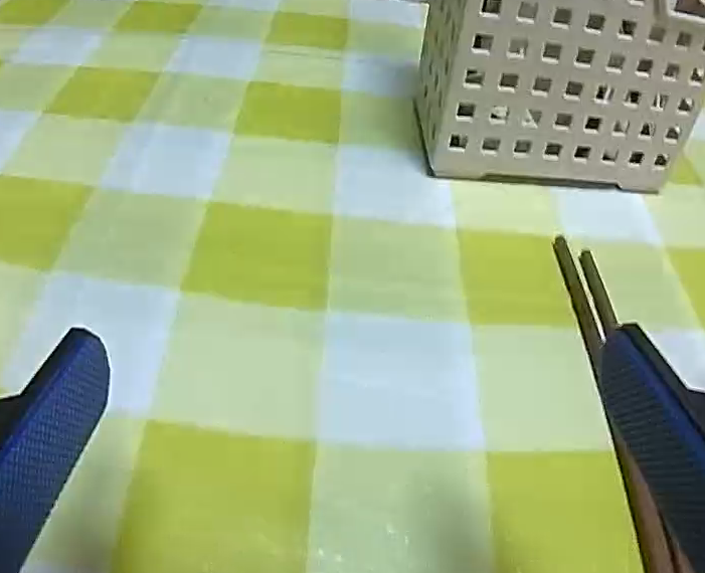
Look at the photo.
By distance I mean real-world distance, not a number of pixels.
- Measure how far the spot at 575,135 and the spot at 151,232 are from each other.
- approximately 209 millimetres
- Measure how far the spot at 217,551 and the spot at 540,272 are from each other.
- approximately 180 millimetres
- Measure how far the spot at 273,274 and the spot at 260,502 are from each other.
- approximately 99 millimetres
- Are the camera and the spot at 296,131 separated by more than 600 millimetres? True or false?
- false
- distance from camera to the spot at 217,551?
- approximately 173 millimetres
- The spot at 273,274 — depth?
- approximately 253 millimetres
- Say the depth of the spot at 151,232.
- approximately 261 millimetres
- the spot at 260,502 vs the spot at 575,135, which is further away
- the spot at 575,135
